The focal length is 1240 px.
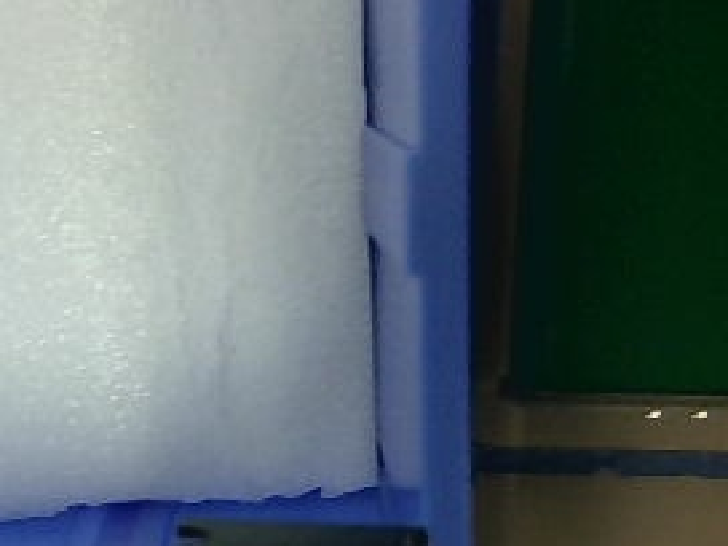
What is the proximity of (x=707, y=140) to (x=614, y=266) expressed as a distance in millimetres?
43

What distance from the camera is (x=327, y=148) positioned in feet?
1.302

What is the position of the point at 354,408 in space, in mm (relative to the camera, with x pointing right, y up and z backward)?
(-3, -45, -411)

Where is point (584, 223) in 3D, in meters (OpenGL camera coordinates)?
(0.062, 0.014, -0.366)

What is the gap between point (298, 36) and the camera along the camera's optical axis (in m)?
0.391

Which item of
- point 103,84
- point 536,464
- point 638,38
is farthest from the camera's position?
point 536,464

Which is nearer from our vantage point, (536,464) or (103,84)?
(103,84)

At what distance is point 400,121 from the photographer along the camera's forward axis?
326mm

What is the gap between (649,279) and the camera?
0.370 meters

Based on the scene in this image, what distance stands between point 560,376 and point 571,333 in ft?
0.043

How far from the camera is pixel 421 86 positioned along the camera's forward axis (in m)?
0.291

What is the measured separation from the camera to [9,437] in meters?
0.402

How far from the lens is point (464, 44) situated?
29.0 cm

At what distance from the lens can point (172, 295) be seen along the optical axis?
0.400 meters

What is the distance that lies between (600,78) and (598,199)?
0.110 ft

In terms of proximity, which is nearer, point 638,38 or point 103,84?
point 638,38

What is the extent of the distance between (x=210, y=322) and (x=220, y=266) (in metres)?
0.019

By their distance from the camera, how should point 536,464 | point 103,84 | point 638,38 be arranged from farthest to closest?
point 536,464 > point 103,84 > point 638,38

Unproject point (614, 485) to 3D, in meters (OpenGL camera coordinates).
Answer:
(0.089, -0.076, -0.458)

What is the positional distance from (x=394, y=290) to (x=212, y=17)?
0.357ft

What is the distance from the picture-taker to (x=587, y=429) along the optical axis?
45.4 cm

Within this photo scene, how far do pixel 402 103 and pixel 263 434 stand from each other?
14.0cm

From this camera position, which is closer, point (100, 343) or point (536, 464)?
point (100, 343)
